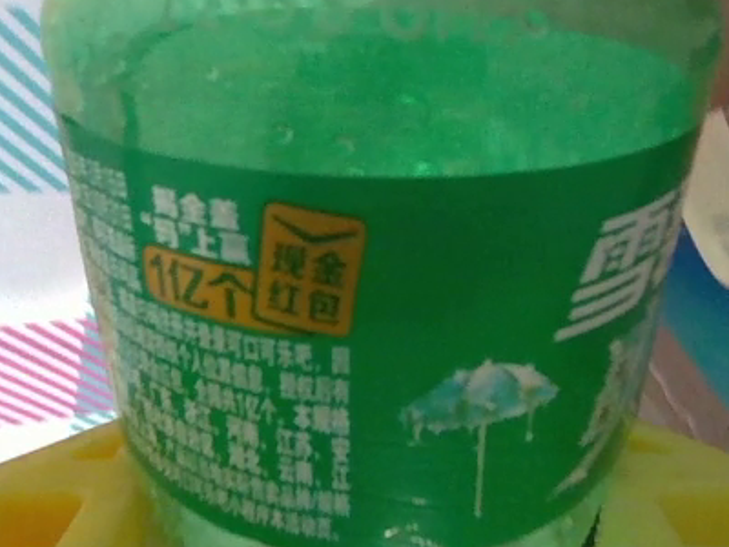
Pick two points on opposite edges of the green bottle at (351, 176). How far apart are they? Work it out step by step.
Physical size ≈ 5.3 cm
Edge pixels: (70, 176), (684, 176)
Apparent size = 684 - 70 = 614 px
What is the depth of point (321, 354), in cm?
5.5
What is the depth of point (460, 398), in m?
0.056
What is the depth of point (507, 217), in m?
0.052
